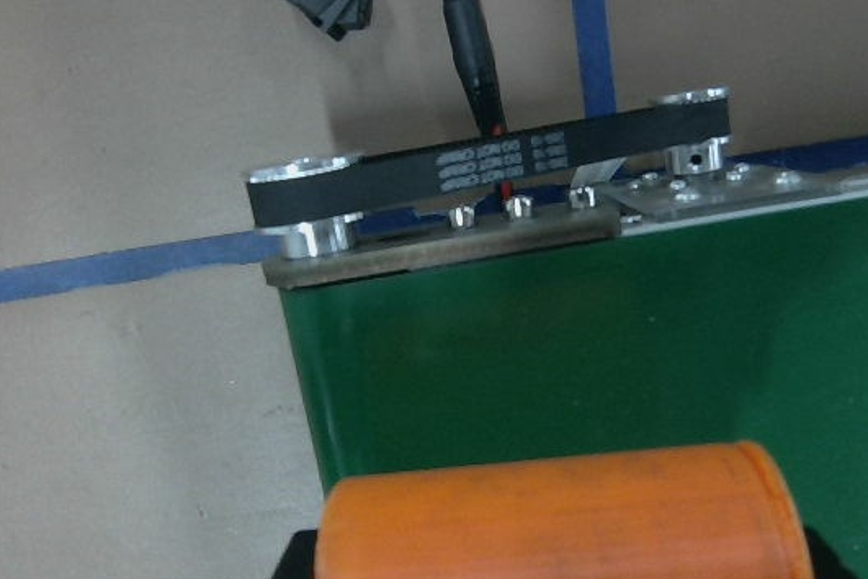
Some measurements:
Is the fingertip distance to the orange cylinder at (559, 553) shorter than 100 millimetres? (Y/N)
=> Y
